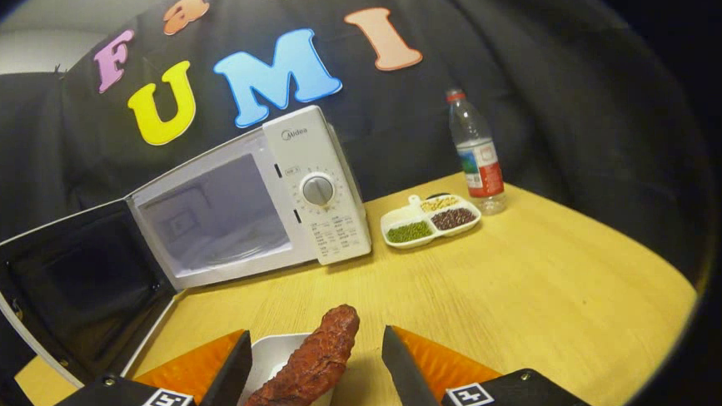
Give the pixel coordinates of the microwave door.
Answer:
(79, 290)

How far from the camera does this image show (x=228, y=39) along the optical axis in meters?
0.684

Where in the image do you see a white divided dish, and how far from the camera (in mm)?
(433, 220), 411 mm

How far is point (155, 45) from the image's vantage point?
2.186ft

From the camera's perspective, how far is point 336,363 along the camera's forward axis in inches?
5.10

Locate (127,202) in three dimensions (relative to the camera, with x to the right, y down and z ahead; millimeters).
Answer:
(-399, -12, 347)

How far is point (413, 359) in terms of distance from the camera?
9.8cm

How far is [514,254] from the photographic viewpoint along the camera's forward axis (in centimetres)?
27.5

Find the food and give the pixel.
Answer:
(308, 368)

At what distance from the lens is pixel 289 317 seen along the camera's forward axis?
28.9 centimetres

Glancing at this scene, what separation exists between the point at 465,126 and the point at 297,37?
2.178 feet

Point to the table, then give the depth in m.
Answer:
[525,290], 0.213 m

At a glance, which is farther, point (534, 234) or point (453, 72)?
point (453, 72)

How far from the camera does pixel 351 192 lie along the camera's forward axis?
1.151 feet

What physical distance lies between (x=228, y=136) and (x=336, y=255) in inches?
24.20

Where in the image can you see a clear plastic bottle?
(477, 153)

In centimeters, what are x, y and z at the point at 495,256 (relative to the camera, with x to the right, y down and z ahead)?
(15.9, 6.7, 28.7)

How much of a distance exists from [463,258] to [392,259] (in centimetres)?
9.9

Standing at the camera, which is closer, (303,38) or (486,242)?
(486,242)

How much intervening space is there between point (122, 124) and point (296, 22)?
76.8 centimetres

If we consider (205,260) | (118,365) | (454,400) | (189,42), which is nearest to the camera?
(454,400)

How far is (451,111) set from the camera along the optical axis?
37.6 centimetres
